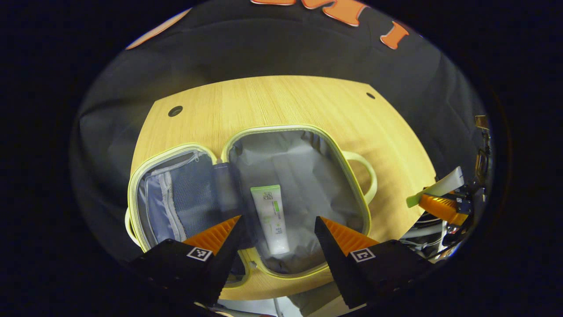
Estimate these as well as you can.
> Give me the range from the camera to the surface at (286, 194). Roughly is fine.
I'd say 26 centimeters.
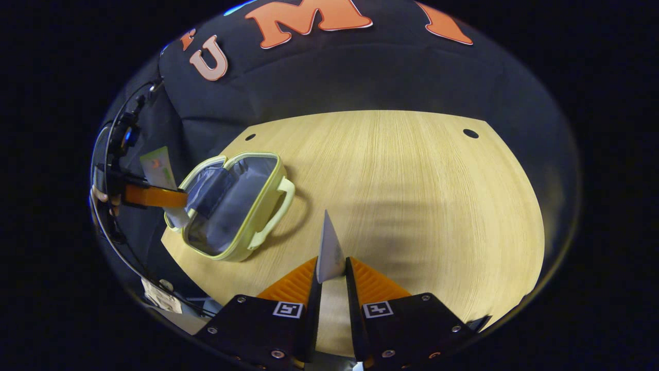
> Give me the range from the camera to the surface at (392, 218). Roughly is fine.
I'd say 27 centimeters.
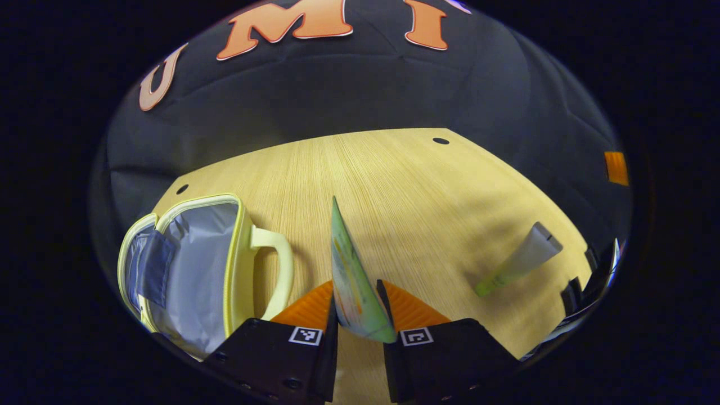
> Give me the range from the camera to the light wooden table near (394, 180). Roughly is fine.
I'd say 33 centimeters.
